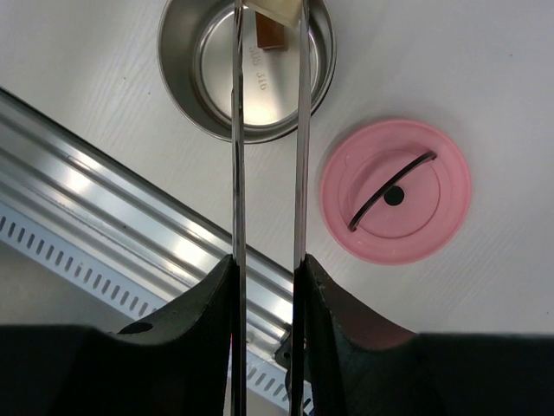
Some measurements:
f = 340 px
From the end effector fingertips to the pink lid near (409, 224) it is 7 in.
